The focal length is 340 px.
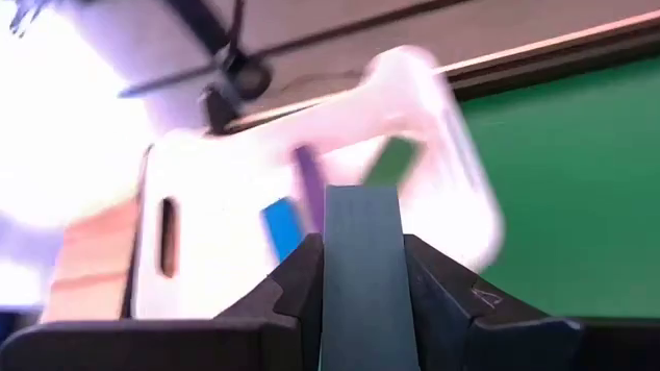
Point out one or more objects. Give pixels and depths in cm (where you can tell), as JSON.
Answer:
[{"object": "white tray", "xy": [308, 197]}, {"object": "dark teal bar", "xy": [360, 280], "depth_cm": 8.9}]

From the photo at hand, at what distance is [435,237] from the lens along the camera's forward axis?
229 mm

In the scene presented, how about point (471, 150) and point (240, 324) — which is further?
point (471, 150)

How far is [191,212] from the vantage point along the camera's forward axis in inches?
9.82

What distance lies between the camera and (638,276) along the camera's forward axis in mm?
190

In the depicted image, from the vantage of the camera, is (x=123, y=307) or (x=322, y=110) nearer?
(x=322, y=110)

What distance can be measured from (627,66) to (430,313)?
277mm

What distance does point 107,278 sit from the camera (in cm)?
31.3

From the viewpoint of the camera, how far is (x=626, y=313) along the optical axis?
18.5 cm

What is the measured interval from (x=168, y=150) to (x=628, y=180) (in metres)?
0.312

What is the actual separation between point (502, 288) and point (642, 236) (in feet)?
0.284

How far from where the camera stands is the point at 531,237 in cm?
21.5

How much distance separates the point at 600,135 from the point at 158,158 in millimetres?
311

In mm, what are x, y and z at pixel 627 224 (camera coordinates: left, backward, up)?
(-182, -202, -24)

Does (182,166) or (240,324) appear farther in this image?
(182,166)

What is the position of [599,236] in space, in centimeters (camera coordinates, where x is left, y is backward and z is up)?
(-16.6, -20.4, -3.1)

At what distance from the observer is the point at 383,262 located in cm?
9.2

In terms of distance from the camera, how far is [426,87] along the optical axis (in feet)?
0.651
